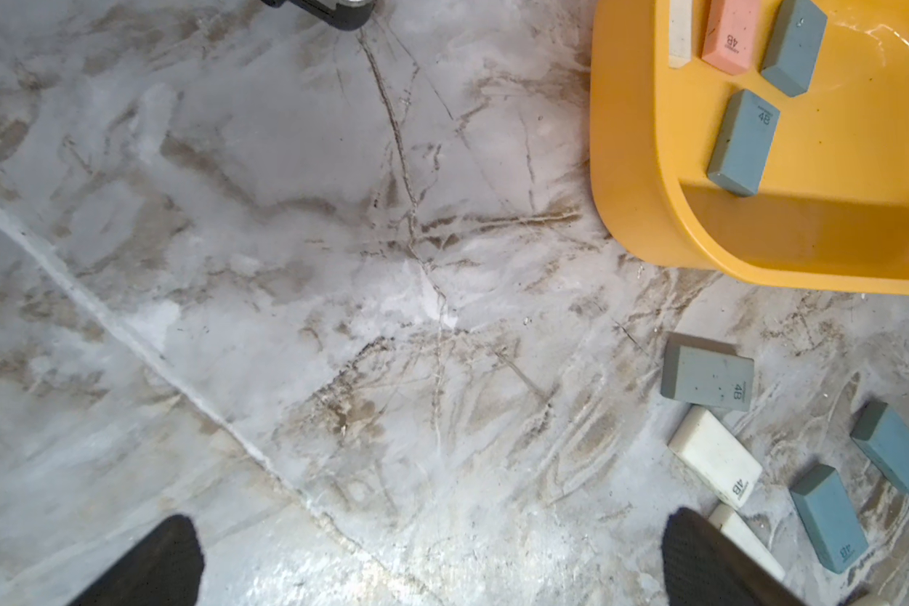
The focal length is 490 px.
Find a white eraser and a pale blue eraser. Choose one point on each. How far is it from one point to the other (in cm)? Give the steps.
White eraser: pixel (703, 443), depth ≈ 23.1 cm
Pale blue eraser: pixel (752, 116), depth ≈ 24.2 cm
Gap across the image ≈ 15.0 cm
Depth gap = 24.2 - 23.1 = 1.1 cm
Distance = sqrt(gap across the image^2 + depth gap^2) = sqrt(15.0^2 + 1.1^2) = 15.0 cm
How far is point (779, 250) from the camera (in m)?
0.255
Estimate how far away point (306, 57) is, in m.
0.205
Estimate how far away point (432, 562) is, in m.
0.208
